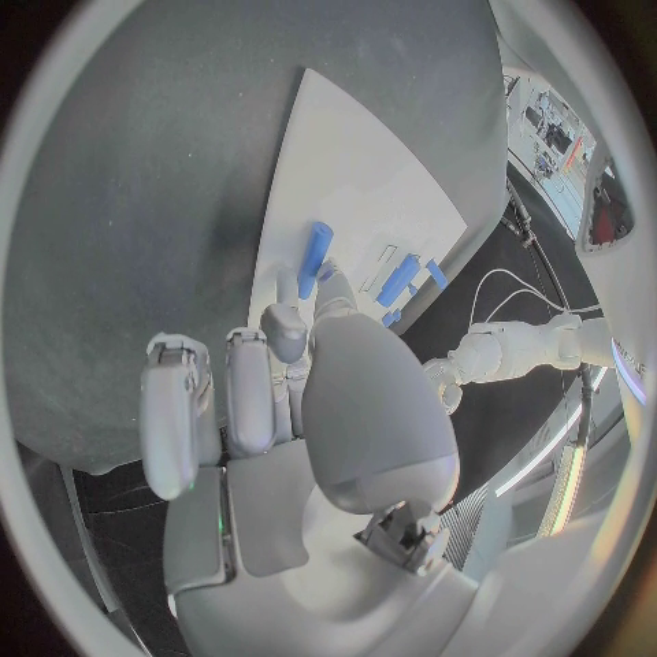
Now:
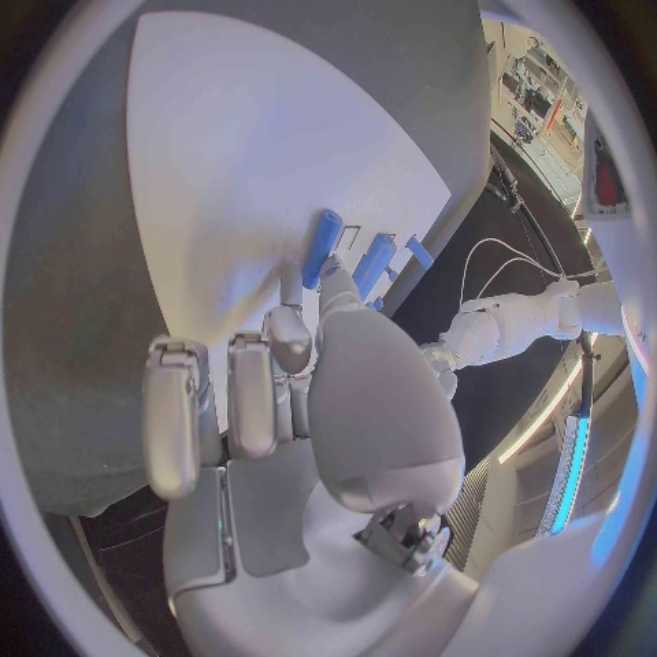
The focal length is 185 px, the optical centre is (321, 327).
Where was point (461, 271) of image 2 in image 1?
[473, 296]
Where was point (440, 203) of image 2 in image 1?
[456, 233]
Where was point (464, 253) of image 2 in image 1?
[476, 281]
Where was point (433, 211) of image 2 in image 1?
[450, 239]
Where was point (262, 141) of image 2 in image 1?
[351, 181]
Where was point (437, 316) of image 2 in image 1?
[450, 336]
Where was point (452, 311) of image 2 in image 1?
[463, 332]
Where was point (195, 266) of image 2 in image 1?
[290, 251]
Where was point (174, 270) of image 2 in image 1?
[277, 250]
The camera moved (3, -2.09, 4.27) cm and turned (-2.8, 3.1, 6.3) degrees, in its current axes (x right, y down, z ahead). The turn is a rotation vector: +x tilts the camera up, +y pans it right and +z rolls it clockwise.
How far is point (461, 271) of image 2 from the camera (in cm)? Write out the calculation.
In image 1: (473, 296)
Lens distortion: too large to triangulate
Estimated depth ≈ 60.5 cm
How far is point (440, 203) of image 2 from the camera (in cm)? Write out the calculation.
In image 1: (456, 233)
Lens distortion: too large to triangulate
Estimated depth ≈ 23.7 cm
